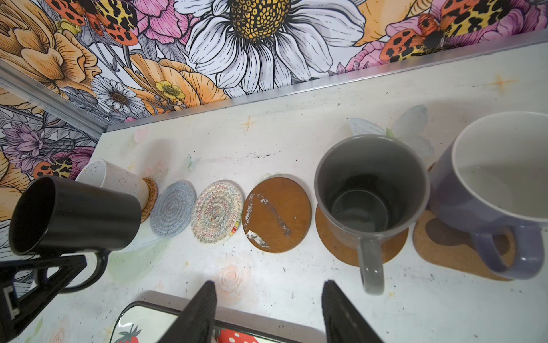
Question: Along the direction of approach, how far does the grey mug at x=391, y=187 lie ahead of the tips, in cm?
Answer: Roughly 11.4 centimetres.

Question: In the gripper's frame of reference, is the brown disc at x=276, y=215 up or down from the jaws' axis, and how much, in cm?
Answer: The gripper's vertical error to the brown disc at x=276, y=215, expressed in its own frame, is 8.4 centimetres down.

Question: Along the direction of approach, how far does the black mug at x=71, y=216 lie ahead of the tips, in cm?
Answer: Roughly 10.8 centimetres.

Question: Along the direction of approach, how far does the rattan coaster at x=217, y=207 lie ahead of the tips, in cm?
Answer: Roughly 22.1 centimetres.

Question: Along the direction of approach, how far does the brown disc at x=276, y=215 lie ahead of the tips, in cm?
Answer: Roughly 17.4 centimetres.

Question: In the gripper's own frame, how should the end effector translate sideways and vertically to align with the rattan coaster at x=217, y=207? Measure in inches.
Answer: Move 3.4 inches to the left and 4.1 inches down.

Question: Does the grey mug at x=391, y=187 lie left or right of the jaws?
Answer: The grey mug at x=391, y=187? right.

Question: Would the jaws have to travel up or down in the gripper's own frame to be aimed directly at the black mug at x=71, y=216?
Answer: In gripper coordinates, the vertical direction toward the black mug at x=71, y=216 is down.

